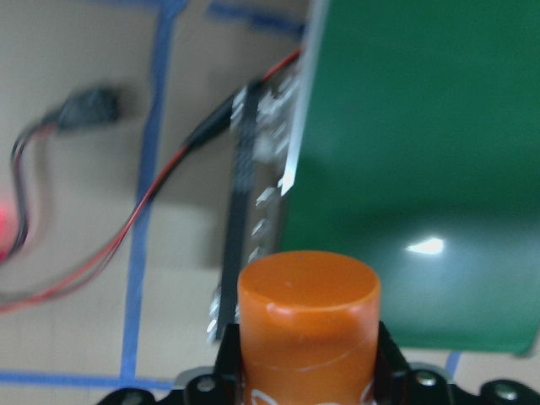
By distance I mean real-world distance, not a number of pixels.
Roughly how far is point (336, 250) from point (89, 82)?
166mm

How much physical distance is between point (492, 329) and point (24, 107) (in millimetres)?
284

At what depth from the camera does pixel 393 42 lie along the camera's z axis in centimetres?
16.5

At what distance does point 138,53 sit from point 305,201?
0.430ft

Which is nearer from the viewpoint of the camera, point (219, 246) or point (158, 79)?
point (158, 79)

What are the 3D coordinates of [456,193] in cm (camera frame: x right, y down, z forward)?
(8.7, -0.5, 18.5)

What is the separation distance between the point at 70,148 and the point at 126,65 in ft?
0.194

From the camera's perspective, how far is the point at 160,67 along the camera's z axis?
224 millimetres

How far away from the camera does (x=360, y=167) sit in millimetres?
177

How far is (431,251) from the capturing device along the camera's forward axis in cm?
19.1

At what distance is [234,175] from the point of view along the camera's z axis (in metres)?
0.194

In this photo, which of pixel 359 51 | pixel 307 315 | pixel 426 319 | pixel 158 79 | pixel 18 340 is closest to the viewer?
pixel 307 315

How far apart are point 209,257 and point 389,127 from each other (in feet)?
0.467

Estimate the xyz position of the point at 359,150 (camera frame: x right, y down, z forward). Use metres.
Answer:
(0.039, -0.024, 0.175)

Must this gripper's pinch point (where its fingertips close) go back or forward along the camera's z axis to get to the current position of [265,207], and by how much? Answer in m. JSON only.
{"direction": "forward", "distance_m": 0.029}

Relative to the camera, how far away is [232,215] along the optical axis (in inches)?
7.61

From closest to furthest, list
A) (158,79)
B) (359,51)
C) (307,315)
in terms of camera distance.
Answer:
1. (307,315)
2. (359,51)
3. (158,79)

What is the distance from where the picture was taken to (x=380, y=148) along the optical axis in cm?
17.6

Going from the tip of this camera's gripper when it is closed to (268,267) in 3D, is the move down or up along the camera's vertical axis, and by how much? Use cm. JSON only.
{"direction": "up", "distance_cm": 3.5}

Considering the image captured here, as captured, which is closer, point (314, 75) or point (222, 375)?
point (222, 375)

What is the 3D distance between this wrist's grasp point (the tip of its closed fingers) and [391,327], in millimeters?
63

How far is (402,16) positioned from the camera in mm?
162

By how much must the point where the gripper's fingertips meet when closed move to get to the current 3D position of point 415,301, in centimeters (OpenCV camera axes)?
(6.0, -0.8, 3.7)

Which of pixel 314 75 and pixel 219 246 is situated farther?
pixel 219 246

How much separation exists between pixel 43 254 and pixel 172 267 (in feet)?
0.259

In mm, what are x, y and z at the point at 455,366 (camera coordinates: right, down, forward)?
(142, 126, 302)

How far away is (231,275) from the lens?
0.193 m
